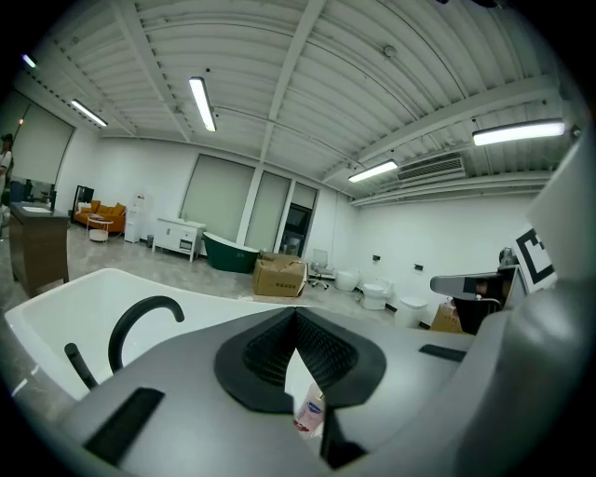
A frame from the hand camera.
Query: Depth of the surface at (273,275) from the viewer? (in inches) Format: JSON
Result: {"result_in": 84.6}
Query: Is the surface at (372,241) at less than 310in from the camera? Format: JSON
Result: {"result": true}
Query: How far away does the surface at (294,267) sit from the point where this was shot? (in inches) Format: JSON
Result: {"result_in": 89.8}
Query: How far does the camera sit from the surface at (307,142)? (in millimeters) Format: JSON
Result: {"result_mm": 2436}
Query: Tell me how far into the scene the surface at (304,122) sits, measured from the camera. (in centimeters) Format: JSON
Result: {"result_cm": 192.4}
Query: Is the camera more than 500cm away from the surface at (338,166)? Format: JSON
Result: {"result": false}
